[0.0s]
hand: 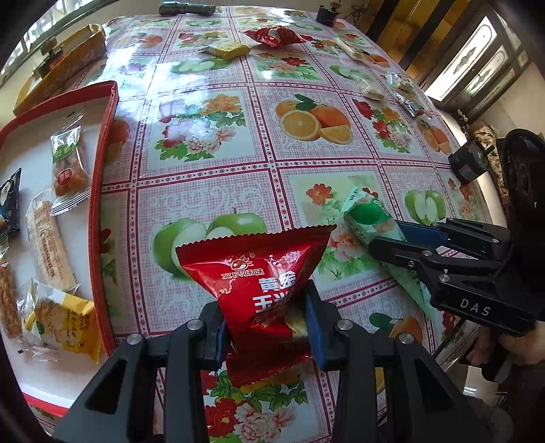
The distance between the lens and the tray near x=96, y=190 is eleven centimetres.
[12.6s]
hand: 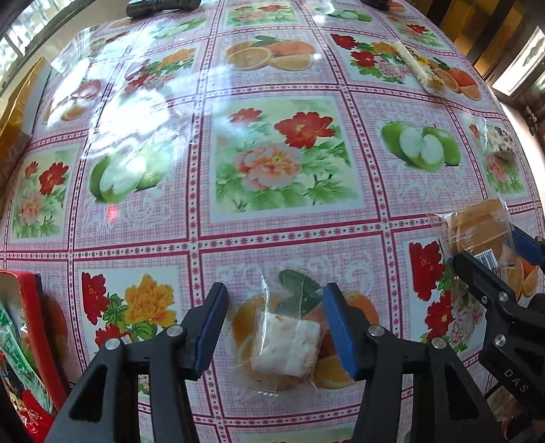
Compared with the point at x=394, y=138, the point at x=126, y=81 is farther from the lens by three centimetres.
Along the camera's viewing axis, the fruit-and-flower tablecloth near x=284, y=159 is thirteen centimetres out.
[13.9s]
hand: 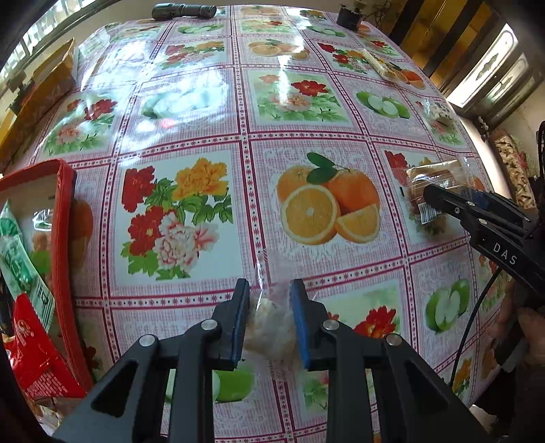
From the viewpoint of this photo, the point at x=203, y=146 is fifteen centimetres away.
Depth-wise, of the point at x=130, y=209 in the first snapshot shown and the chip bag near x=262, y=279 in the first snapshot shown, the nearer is the chip bag near x=262, y=279 in the first snapshot shown.
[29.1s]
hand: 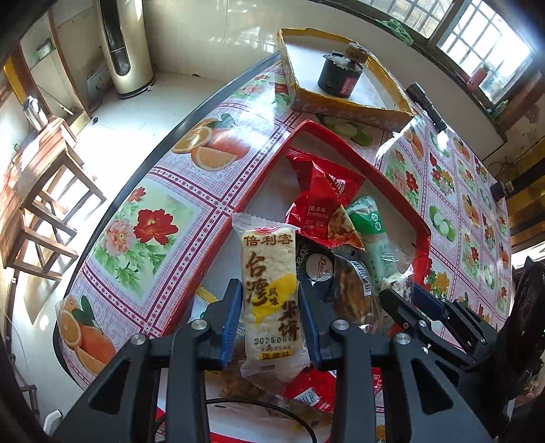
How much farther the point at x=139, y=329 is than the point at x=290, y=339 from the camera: three centimetres.
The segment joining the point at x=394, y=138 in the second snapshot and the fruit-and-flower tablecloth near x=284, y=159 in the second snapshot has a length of eight centimetres.
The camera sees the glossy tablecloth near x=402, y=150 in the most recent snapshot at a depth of twenty-seven centimetres.
